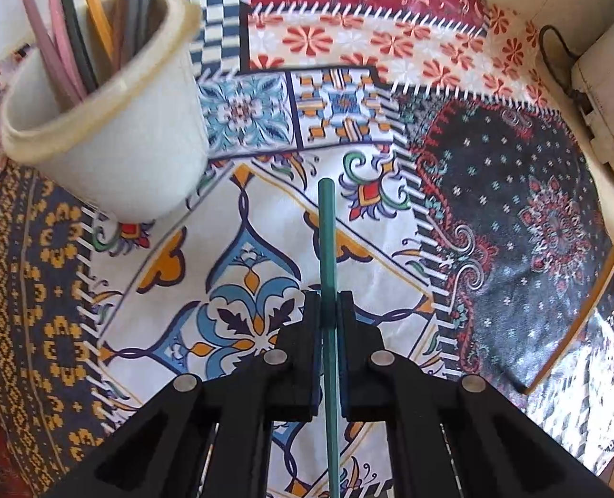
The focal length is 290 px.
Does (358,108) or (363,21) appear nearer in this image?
(358,108)

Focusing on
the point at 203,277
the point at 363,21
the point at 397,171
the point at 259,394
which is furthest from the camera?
the point at 363,21

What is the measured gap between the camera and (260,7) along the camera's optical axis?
0.188 m

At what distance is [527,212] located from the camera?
177mm

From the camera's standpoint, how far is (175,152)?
0.385 ft

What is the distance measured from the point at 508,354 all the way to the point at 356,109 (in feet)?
0.645

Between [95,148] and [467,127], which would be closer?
[95,148]

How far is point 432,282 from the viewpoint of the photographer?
0.518 ft

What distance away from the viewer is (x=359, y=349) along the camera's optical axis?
86mm

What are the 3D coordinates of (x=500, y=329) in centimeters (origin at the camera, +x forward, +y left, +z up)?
(15.6, -12.5, -5.5)

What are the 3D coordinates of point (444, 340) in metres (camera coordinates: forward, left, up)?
(0.151, -0.078, -0.055)

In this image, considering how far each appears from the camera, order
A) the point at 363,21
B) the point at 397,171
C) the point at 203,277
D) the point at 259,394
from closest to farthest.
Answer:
the point at 259,394 < the point at 203,277 < the point at 397,171 < the point at 363,21

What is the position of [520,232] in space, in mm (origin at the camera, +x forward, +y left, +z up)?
(173, -156, 10)

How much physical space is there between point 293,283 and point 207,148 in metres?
0.090

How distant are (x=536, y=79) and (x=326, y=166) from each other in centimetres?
31.9

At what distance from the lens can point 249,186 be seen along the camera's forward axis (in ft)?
0.519

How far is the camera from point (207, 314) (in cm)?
14.2

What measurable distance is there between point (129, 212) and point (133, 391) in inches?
3.81

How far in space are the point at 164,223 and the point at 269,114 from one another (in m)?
0.092

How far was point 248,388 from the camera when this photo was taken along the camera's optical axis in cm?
7.0

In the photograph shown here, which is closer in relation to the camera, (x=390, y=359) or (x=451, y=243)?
(x=390, y=359)

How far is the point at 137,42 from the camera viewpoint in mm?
86

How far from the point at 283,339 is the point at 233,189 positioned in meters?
0.094
